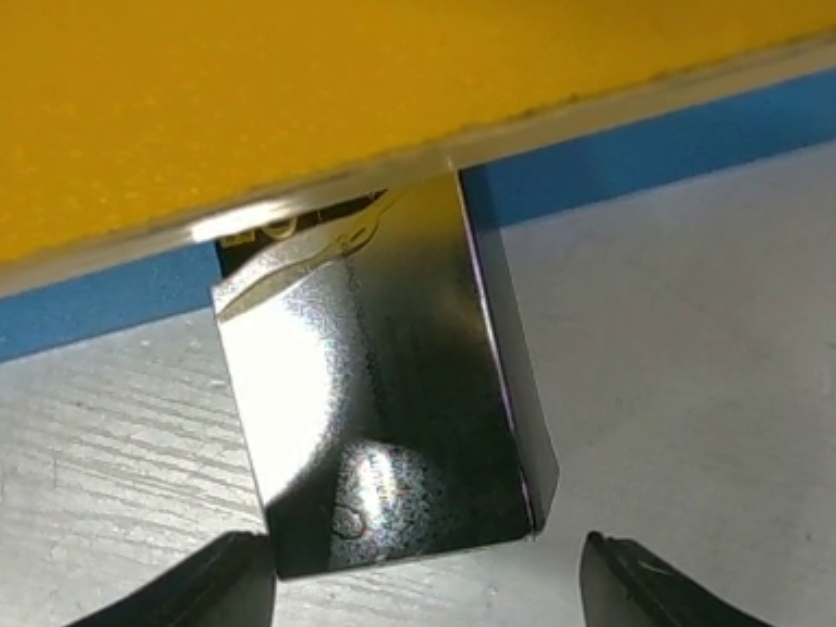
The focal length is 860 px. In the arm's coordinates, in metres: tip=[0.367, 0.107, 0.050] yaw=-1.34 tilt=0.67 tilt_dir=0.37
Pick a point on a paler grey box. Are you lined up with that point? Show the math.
Paler grey box: pixel (397, 443)
Spot straight below the gripper: (407, 488)
Error right in the picture ≈ 0.000 m
Error up in the picture ≈ 0.011 m
Picture right, in the arm's axes = (cos(yaw), sin(yaw)) = (cos(-1.34), sin(-1.34)) = (0.229, -0.973)
Picture up, in the arm's axes = (-sin(yaw), cos(yaw)) = (0.973, 0.229)
Move = error right × picture right + error up × picture up = 0.000 × (0.229, -0.973) + 0.011 × (0.973, 0.229) = (0.011, 0.003) m
New position = tip + move = (0.367, 0.107) + (0.011, 0.003) = (0.378, 0.110) m
Distance to move = √(0.011² + 0.003²) = 0.011 m
Lined up (within 0.02 m)? 0.011 < 0.02, so yes
